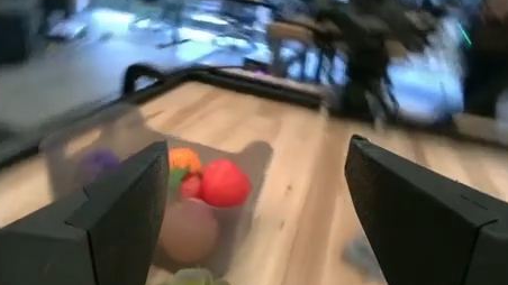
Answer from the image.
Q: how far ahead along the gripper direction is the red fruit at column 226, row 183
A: The red fruit at column 226, row 183: 19.6cm.
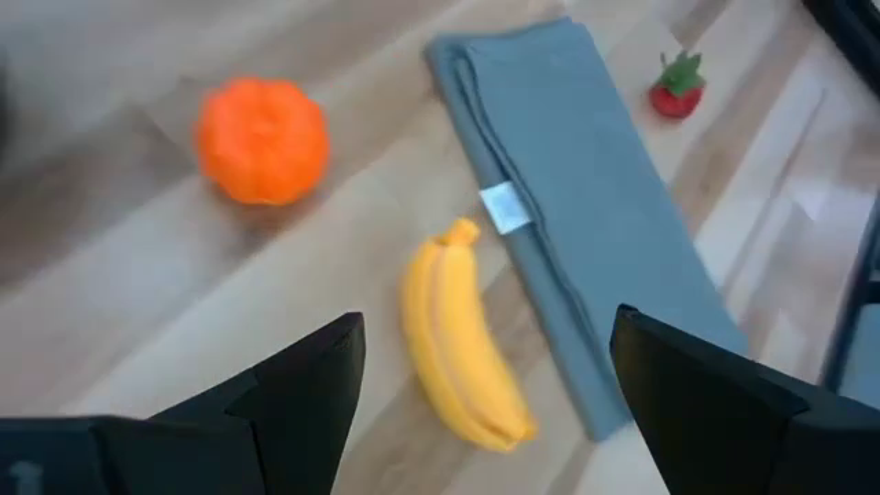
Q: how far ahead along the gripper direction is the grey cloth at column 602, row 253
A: The grey cloth at column 602, row 253: 14.5cm.
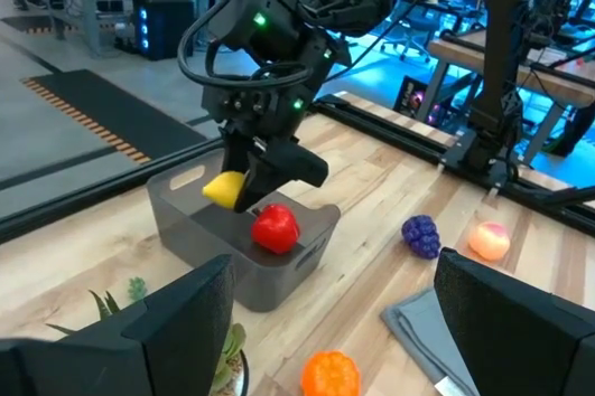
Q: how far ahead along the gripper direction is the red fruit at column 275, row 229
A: The red fruit at column 275, row 229: 29.8cm.
